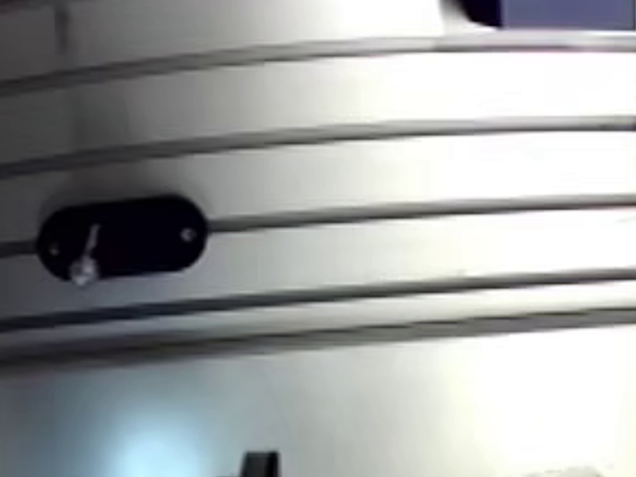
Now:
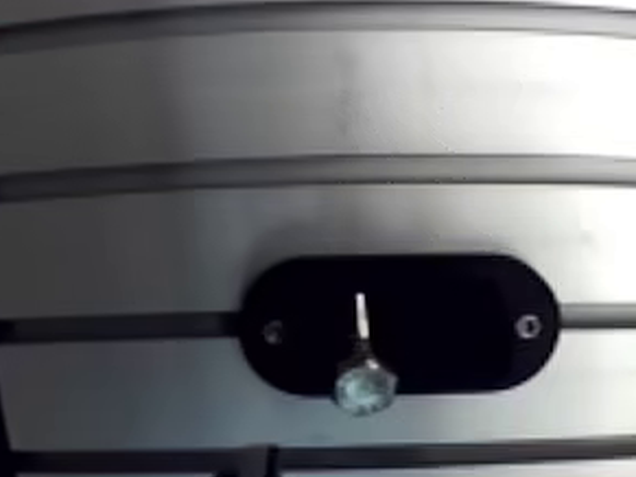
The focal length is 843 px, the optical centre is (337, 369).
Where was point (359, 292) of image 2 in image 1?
[95, 223]
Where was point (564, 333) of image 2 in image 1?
[212, 236]
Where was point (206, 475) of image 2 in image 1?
[35, 330]
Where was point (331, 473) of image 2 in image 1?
[100, 324]
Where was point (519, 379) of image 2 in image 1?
[185, 264]
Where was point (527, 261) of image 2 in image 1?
[188, 197]
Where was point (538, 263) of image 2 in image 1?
[196, 197]
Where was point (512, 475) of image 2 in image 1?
[202, 319]
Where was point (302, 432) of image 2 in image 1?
[80, 302]
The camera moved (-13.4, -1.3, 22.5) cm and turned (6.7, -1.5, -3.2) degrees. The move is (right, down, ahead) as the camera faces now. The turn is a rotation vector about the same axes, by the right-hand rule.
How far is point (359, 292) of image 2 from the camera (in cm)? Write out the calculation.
Same point in image 1: (95, 223)
Lens distortion: too large to triangulate
Estimated depth ~ 26.5 cm
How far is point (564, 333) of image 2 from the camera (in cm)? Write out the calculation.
Same point in image 1: (212, 236)
Lens distortion: small
Corrected for the turn = (212, 236) rotated by (-6.7, 1.5, 3.2) degrees = (241, 330)
Disparity in x = 241 - 564 = -323 px
Pixels from centre = 241 - 337 = -96 px
Depth = (focal length * move right - pixels from centre * move ahead) / disparity = (843 * (-13.4) - (-96) * 22.5) / (-323) = (-11296.2 - (-2160)) / (-323) = -9136.2 / (-323) = 28.3 cm
